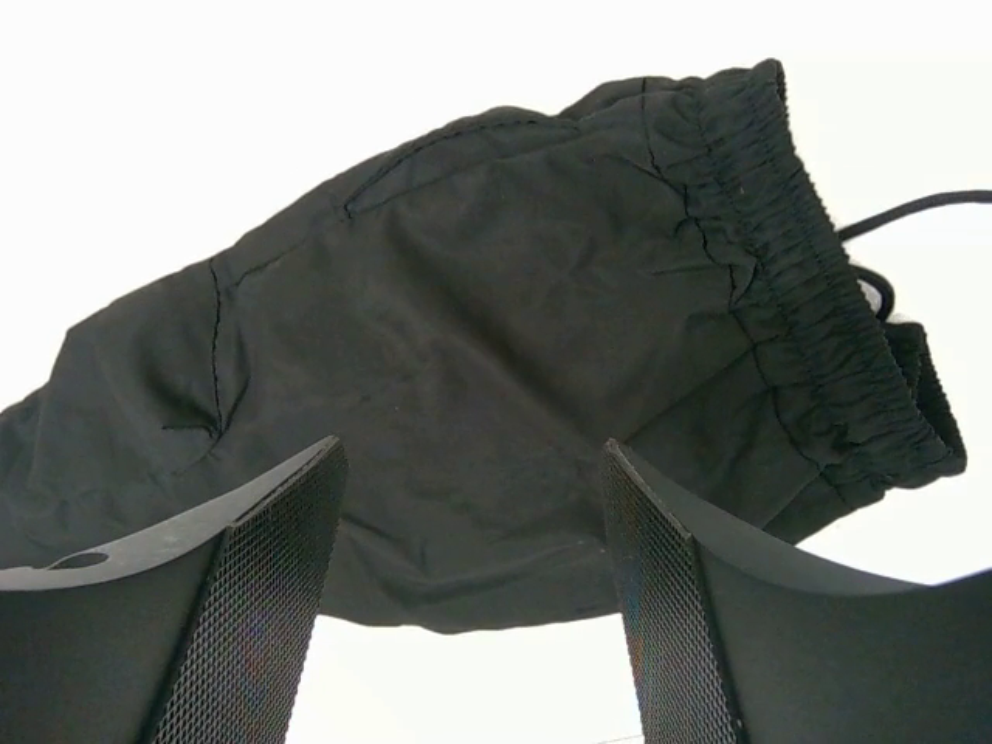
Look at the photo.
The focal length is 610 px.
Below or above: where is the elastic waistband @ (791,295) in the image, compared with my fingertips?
Above
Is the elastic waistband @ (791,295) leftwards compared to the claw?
No
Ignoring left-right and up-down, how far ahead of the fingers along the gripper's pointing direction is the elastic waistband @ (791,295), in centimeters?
About 8.2 cm
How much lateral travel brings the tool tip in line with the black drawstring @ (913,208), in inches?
Right by 6.6 in
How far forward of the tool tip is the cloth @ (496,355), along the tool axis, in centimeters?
About 9.9 cm
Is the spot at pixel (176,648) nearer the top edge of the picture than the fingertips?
No
